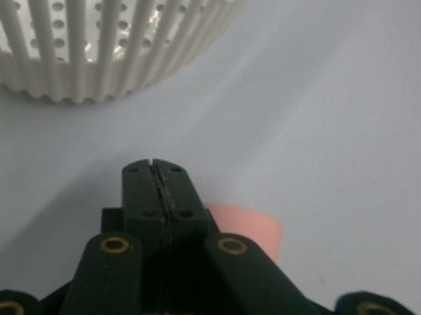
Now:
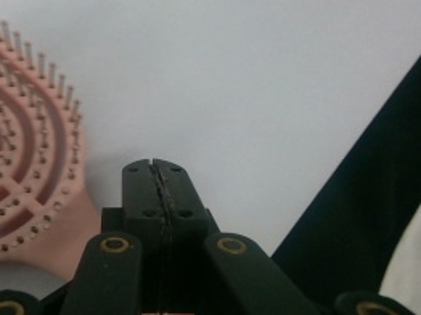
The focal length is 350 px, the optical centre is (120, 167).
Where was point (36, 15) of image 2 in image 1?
out of view
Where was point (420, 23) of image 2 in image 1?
out of view
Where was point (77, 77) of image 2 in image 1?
out of view
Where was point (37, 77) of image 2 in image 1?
out of view
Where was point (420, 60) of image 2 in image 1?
out of view
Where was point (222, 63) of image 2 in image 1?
out of view
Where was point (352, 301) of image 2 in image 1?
on the gripper
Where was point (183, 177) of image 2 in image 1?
on the gripper
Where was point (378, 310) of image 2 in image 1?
on the gripper
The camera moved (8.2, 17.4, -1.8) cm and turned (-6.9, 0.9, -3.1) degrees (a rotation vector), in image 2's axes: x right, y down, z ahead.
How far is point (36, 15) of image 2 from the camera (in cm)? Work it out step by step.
Same point in image 1: out of view, so can't triangulate
Depth by eye ≈ 13.5 cm
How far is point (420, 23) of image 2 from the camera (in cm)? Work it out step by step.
Same point in image 1: out of view, so can't triangulate
Depth by eye ≈ 16.0 cm
